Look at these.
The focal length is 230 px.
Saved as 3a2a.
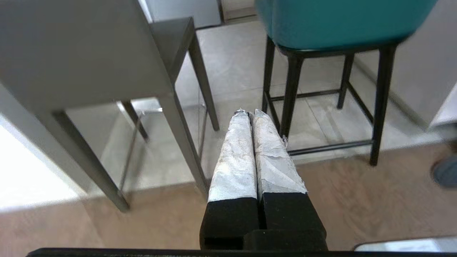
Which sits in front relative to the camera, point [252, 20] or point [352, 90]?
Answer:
Point [352, 90].
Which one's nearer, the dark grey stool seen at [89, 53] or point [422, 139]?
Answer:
The dark grey stool seen at [89, 53].
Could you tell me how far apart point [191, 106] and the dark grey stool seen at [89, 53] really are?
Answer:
952 millimeters.
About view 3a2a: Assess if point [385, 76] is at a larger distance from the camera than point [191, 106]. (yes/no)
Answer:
No.
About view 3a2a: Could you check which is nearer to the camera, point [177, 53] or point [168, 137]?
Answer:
Point [177, 53].
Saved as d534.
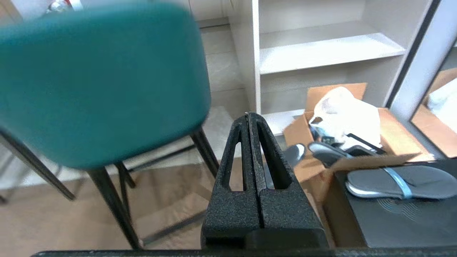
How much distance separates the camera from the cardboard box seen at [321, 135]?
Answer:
900 millimeters.
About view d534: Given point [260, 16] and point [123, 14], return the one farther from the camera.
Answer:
Point [260, 16].
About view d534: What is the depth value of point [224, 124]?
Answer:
1373 millimeters.
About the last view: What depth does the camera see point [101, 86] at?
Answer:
357 millimeters.
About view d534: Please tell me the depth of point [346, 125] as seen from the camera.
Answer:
899 millimeters.
